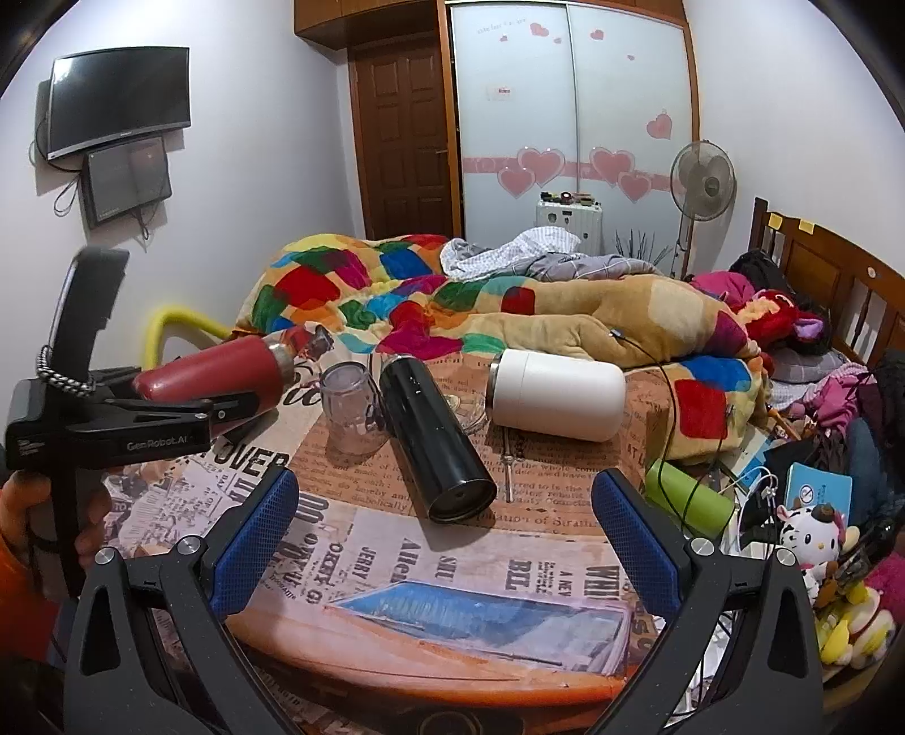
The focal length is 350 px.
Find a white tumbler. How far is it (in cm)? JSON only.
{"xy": [557, 393], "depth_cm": 32.5}
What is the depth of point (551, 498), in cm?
30.9
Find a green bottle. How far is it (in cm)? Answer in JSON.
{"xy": [682, 494], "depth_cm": 40.6}
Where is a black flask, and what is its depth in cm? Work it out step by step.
Position in the image: (436, 441)
Edges: (402, 456), (459, 423)
Span in the image = √((459 - 402)² + (456 - 423)²) = 66 px
Physical span ≈ 6.3 cm
Depth = focal length · physical span / span in the image = 350 · 6.3 / 66 = 33.4 cm
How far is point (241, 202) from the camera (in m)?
1.50
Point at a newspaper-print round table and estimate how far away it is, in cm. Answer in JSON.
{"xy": [453, 571], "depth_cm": 26.2}
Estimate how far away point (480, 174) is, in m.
1.90
